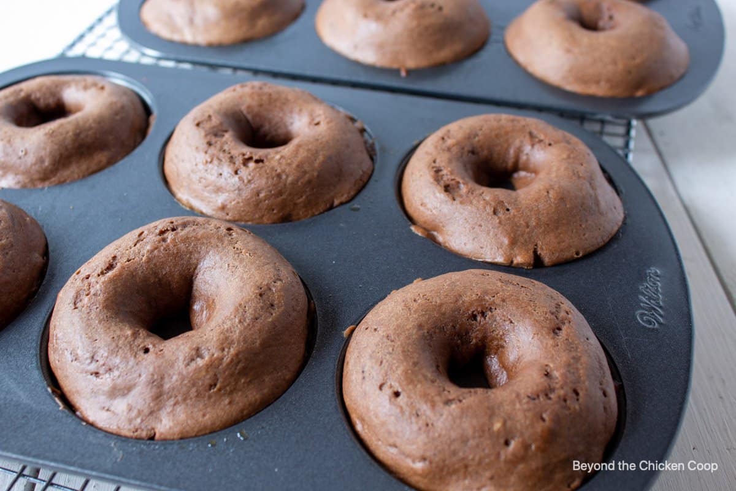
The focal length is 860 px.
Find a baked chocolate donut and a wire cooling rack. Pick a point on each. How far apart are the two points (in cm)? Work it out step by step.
Baked chocolate donut: pixel (194, 358), depth ≈ 24.4 cm
Wire cooling rack: pixel (119, 50), depth ≈ 41.8 cm
Difference across the image ≈ 14.5 cm
Depth difference = 41.8 - 24.4 = 17.4 cm
Straight-line distance = √(difference across the image² + depth difference²) = √(14.5² + 17.4²) = 22.6 cm
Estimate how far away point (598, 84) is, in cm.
35.6
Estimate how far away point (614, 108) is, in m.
0.352
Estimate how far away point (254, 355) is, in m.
0.248
